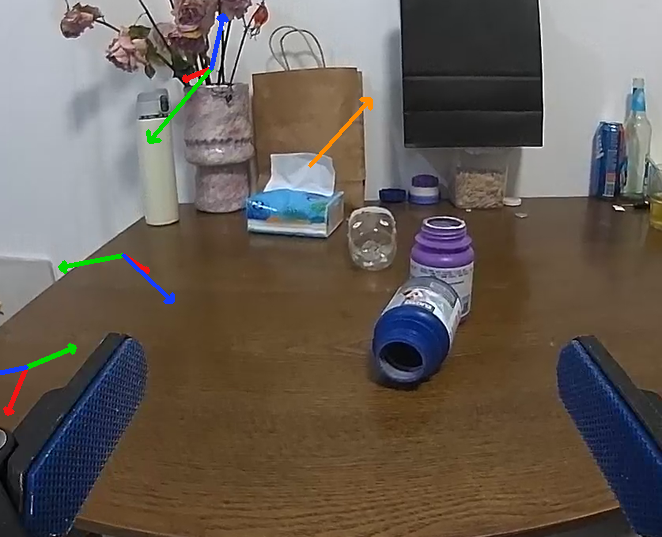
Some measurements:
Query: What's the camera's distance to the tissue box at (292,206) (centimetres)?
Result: 73.4 cm, roughly.
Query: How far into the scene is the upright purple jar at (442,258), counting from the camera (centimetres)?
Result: Somewhere near 44.6 cm.
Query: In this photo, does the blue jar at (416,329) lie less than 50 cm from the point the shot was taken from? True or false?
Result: true
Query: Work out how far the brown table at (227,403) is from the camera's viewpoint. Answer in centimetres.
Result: About 36.5 cm.
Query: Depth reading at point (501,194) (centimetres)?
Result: Looks like 86.7 cm.
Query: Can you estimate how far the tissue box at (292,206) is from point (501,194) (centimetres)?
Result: It comes to 40.3 cm.
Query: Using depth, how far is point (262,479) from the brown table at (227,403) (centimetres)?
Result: Straight line: 8.8 cm.
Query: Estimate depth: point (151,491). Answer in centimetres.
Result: The camera is 27.2 cm from point (151,491).
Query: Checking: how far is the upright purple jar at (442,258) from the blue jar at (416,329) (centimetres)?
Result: Best guess: 10.8 cm.
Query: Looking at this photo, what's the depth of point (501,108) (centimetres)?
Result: Point (501,108) sits about 77.2 cm away.
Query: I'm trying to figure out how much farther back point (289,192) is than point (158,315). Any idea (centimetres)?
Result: About 26.0 cm.
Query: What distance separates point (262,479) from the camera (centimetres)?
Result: Roughly 29.0 cm.
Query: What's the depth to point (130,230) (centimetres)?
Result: The depth is 79.5 cm.
